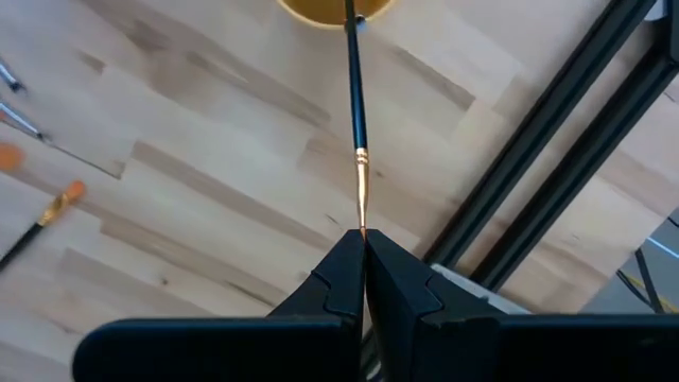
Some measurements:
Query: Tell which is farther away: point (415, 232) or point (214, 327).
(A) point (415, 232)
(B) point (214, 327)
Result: (A)
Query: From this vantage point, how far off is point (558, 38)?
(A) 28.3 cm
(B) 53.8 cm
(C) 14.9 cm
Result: (A)
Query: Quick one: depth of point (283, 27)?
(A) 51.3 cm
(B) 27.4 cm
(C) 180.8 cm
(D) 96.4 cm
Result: (B)
